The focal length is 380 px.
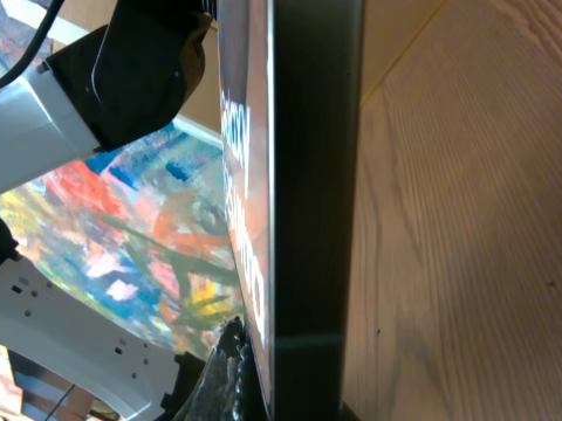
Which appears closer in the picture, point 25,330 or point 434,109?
point 25,330

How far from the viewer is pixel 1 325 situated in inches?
11.29

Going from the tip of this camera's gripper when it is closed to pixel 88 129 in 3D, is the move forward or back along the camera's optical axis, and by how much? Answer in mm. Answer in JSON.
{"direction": "forward", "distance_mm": 103}

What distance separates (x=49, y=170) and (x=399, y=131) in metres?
0.46

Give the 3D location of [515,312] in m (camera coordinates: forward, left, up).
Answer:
(0.268, -0.157, -0.069)

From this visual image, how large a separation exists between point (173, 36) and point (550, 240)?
270mm

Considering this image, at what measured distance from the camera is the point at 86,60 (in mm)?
183

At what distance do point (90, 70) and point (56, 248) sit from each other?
1208 mm

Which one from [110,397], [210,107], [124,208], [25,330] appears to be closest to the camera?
[25,330]

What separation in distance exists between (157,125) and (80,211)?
1.01m

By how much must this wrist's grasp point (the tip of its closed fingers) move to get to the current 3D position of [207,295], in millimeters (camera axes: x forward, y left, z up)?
(1161, 238, -249)

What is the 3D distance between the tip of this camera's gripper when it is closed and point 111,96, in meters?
0.15

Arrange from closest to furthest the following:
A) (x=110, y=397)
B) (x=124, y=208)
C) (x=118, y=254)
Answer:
(x=110, y=397), (x=124, y=208), (x=118, y=254)

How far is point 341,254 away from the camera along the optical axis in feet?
0.16

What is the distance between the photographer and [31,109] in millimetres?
194

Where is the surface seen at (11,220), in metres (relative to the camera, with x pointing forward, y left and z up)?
(1.126, 0.853, -0.032)

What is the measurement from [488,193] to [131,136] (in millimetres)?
296

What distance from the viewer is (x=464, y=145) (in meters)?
0.40

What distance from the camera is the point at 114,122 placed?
0.636 ft

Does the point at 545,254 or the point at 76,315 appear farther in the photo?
the point at 76,315

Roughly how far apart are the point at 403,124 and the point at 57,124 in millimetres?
468

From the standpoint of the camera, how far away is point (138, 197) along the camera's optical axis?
1.00m

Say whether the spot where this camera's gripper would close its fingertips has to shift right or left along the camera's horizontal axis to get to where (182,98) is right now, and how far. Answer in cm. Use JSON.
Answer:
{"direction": "left", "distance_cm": 4.4}

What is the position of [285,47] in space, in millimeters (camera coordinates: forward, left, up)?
(41, 0, 18)

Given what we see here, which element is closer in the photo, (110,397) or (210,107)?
(110,397)

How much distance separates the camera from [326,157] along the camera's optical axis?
4.5cm

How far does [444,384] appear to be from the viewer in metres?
0.29
